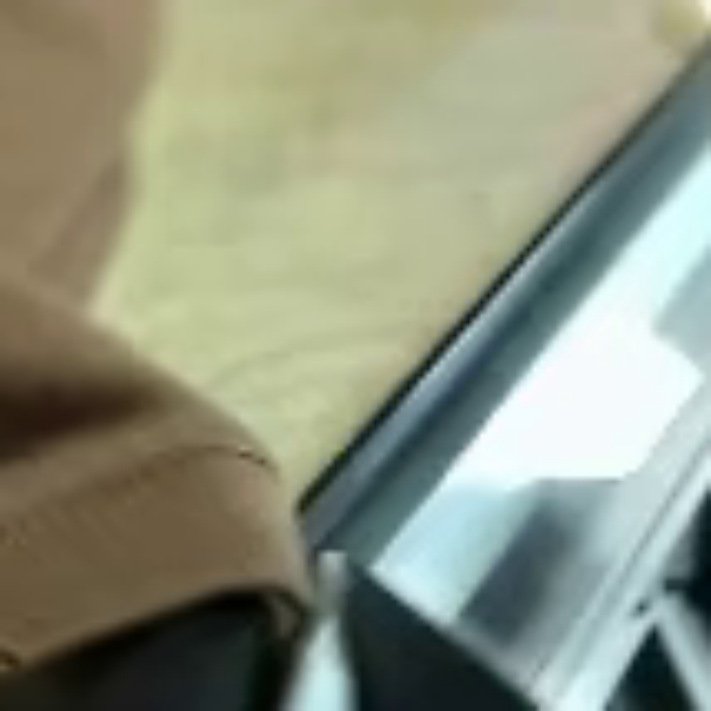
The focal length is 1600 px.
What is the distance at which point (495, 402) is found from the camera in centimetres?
63.7

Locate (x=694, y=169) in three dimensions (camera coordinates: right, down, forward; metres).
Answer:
(0.165, -0.091, 0.789)

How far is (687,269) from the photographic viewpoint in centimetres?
76.9

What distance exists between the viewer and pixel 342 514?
0.566 metres

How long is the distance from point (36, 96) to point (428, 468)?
0.212 metres

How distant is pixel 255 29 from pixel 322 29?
37 millimetres

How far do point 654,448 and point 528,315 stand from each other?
105mm

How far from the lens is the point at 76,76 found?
488 millimetres

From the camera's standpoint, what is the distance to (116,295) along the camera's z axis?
49.0 cm

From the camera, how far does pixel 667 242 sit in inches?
29.89

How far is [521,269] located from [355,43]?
12.6 centimetres

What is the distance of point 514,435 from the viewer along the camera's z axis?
2.099 ft

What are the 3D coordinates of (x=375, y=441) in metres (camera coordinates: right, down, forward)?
(0.007, 0.032, 0.584)

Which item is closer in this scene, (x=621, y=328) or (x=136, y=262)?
(x=136, y=262)

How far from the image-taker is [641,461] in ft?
2.349

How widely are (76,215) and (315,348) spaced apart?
0.111 meters

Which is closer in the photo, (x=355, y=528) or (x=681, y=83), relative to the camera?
(x=355, y=528)

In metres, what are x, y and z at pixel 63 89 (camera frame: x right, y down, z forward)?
(-0.089, -0.081, 0.483)

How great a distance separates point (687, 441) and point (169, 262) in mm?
320

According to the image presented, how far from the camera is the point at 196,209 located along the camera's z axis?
52.1cm
